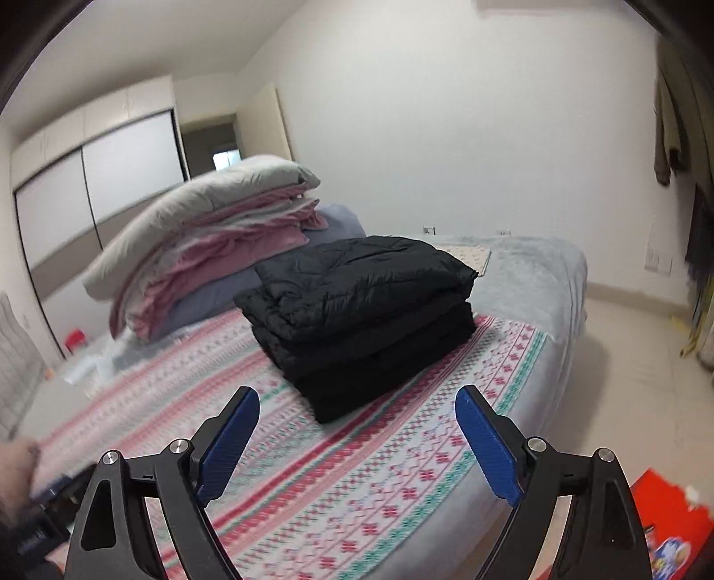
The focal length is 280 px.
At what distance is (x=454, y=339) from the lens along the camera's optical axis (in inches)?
16.34

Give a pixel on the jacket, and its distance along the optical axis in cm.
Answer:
(364, 290), 31.2 cm

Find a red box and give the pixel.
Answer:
(669, 514)

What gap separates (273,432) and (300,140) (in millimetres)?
2649

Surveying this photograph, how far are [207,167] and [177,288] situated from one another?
2893 millimetres

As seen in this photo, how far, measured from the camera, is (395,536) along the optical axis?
0.19m

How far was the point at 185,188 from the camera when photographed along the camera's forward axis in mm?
635

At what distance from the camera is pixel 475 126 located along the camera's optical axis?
116.0 centimetres

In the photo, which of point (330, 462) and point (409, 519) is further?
point (330, 462)

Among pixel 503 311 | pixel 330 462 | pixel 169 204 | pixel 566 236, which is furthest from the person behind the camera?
pixel 566 236

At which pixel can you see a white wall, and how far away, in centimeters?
[446, 134], 131.2 centimeters

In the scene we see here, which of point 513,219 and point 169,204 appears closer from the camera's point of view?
point 169,204

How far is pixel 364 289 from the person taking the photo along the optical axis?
12.31 inches

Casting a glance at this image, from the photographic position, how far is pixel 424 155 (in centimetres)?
150.2

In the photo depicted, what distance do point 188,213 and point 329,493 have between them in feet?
2.52

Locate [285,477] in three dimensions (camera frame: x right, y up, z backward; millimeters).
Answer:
(-85, -193, -277)

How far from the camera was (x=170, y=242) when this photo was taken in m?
0.65

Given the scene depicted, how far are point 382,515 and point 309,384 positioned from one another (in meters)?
0.17

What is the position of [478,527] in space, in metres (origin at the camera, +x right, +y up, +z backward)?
(0.133, -0.236, -0.215)

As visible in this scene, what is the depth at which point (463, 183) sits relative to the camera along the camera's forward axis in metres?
1.42
